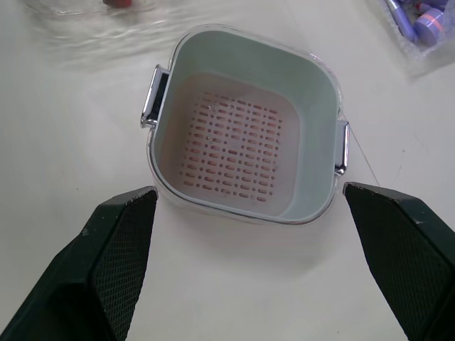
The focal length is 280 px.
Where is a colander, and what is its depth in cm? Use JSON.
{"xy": [249, 138], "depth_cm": 27.8}
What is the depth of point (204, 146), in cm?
26.6
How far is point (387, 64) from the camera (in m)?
0.357
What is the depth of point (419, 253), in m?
0.063
